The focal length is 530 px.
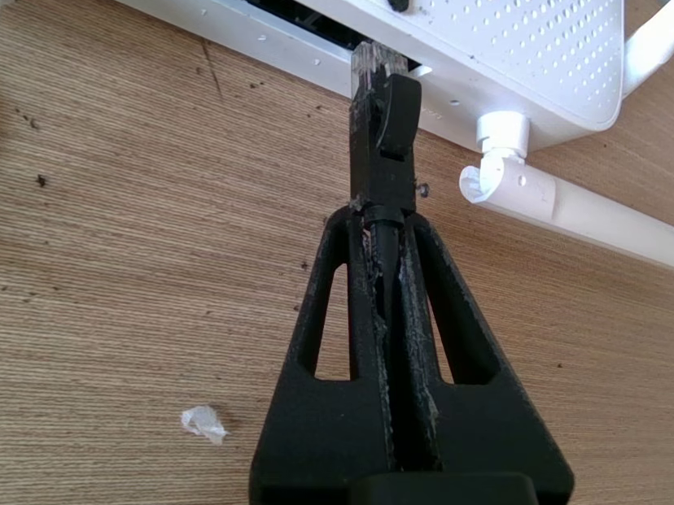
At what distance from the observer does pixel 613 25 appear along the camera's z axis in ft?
0.502

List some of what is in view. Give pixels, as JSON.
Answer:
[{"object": "ethernet cable", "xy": [374, 65]}]

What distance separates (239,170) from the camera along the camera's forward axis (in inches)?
5.00

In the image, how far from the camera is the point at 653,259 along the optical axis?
0.580 ft

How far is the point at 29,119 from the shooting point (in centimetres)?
10.3

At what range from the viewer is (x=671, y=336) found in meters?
0.232

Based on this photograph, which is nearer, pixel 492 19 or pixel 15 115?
pixel 15 115

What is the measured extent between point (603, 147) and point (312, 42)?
15.2 cm

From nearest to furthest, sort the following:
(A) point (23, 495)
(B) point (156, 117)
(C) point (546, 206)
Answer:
(A) point (23, 495)
(B) point (156, 117)
(C) point (546, 206)

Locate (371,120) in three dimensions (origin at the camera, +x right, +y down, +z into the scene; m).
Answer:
(0.007, -0.028, 0.111)

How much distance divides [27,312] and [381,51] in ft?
0.302

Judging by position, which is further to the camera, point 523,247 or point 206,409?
point 523,247

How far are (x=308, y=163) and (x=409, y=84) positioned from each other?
3.8 cm

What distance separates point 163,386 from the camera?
112 millimetres

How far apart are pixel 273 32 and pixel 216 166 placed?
0.110ft

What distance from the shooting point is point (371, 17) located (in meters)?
0.109

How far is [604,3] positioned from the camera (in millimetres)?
151

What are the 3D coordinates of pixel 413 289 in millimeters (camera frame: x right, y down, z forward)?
(13, 6, 93)
